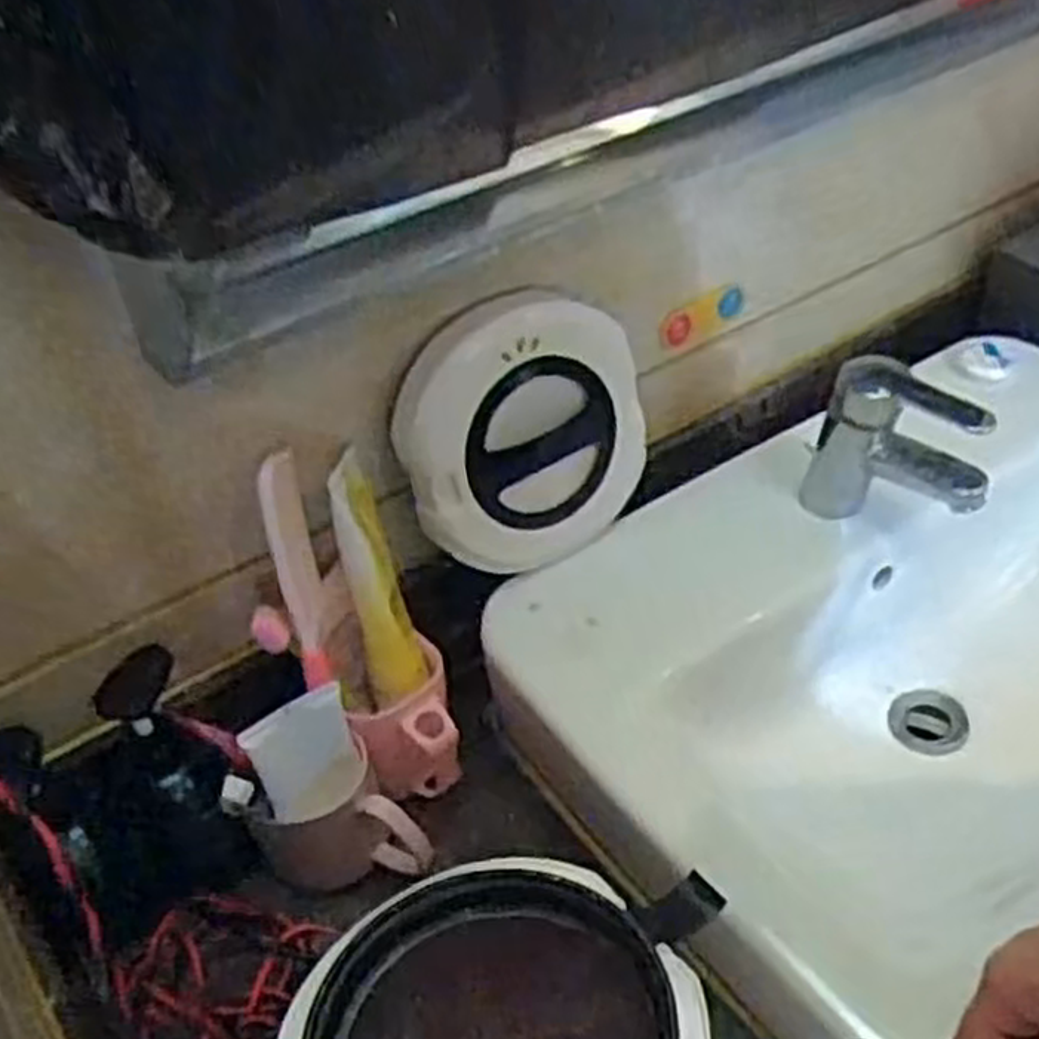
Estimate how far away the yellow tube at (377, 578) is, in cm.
70.0
